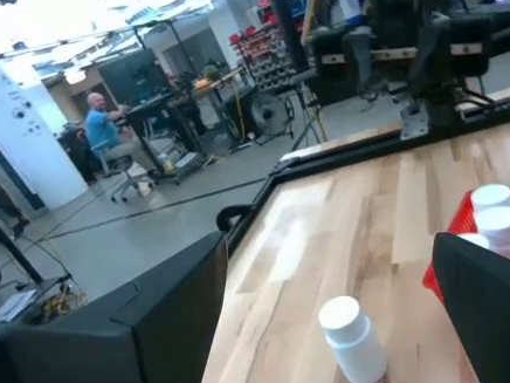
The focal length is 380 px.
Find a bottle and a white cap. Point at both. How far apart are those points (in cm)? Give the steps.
Bottle: at (352, 339), depth ≈ 30.5 cm
White cap: at (493, 196), depth ≈ 36.6 cm
Offset across the image ≈ 18.4 cm
Depth offset = 36.6 - 30.5 = 6.1 cm
Total distance = √(offset across the image² + depth offset²) = √(18.4² + 6.1²) = 19.4 cm
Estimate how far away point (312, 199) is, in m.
0.687
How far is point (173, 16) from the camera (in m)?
4.682
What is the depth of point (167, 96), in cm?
386.8
